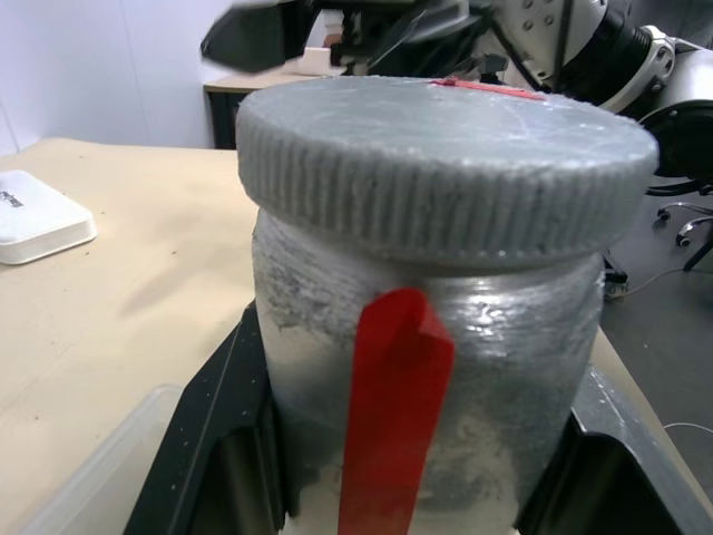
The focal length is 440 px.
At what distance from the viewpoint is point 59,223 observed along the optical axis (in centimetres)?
35.6

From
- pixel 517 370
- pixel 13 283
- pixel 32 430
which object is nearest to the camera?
pixel 517 370

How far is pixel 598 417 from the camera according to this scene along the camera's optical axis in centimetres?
6.2

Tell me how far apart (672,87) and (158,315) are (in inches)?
13.95

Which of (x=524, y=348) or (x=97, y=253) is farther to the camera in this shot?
(x=97, y=253)

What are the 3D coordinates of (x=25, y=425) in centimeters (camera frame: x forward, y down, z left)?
(21.7, 7.9, 16.7)

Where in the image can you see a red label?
(399, 412)

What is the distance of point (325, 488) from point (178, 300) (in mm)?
281

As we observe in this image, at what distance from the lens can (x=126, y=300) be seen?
313 mm

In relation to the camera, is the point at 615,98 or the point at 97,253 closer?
the point at 615,98

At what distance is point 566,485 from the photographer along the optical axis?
6.3 cm

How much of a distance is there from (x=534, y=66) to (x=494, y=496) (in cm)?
27.0

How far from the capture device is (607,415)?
62mm

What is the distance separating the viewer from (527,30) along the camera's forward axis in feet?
0.82

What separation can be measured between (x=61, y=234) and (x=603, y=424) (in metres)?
0.41

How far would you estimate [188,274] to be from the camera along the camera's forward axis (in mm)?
344

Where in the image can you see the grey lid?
(445,144)

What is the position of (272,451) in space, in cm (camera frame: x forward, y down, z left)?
(6.3, 2.6, 1.2)

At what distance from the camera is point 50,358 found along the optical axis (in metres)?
0.26
